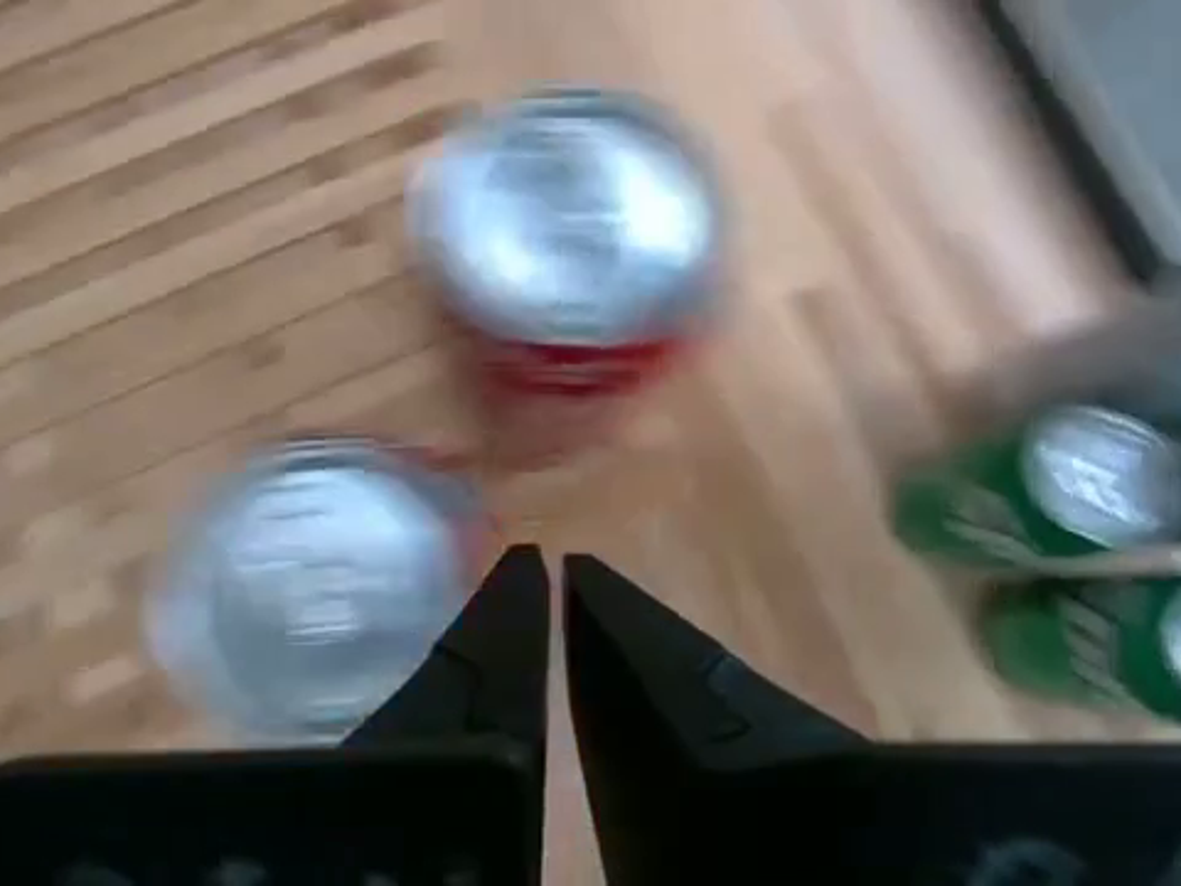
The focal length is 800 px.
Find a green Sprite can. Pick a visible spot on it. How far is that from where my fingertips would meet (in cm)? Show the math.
Where the fingertips would meet: pixel (575, 578), depth ≈ 10.9 cm
Green Sprite can: pixel (1152, 643), depth ≈ 32.1 cm
Forward = object depth − fingertip depth = 32.1 − 10.9 = 21.2 cm
Right of the fingertips ≈ 25.7 cm
Down from the fingertips ≈ 6.3 cm
Total distance = √(forward² + right² + down²) = √(21.2² + 25.7² + 6.3²) = 33.9 cm
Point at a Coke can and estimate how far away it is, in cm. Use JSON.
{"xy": [567, 207], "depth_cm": 14.7}
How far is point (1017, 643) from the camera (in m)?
0.401
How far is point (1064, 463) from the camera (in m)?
0.303
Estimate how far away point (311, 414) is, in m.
0.272
